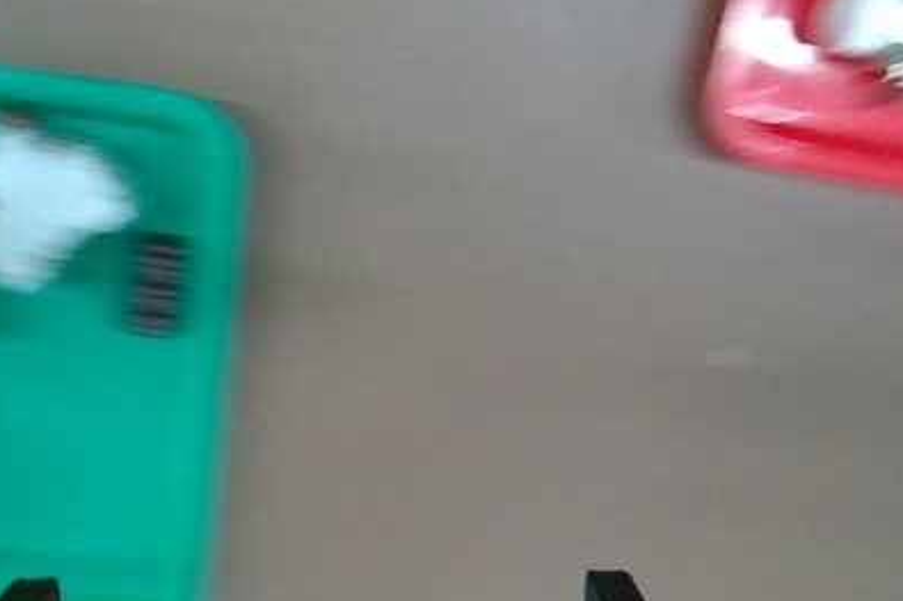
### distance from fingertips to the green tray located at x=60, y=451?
0.398 meters.

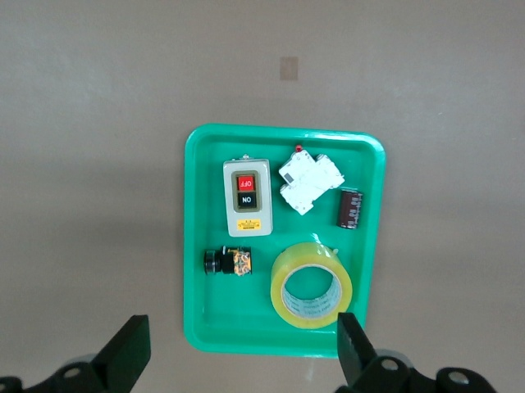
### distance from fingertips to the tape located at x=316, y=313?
0.313 meters.

